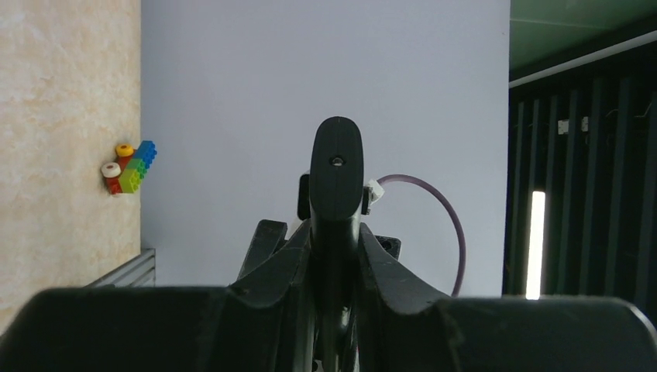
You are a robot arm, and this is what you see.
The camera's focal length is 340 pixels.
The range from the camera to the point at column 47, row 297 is 1.4 in.
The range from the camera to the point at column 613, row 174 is 72.6 in.
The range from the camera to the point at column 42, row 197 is 16.9 in.
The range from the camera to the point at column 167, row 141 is 31.4 in.
